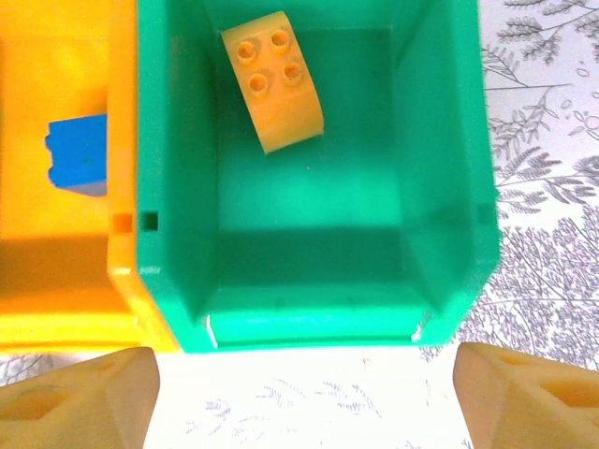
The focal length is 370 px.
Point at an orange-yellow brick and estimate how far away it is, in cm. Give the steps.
Position in the image: (273, 82)
Endpoints: (253, 21), (296, 142)
Apparent size = √((296 - 253)² + (142 - 21)²) = 128 px
Real size ≈ 5.8 cm
Depth = focal length · real size / apparent size = 370 · 5.8 / 128 = 16.8 cm
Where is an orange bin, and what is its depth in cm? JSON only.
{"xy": [56, 318], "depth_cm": 15.5}
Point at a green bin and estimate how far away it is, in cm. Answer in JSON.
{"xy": [440, 187], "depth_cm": 14.5}
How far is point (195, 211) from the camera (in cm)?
15.2
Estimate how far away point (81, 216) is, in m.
0.198
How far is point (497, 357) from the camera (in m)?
0.080
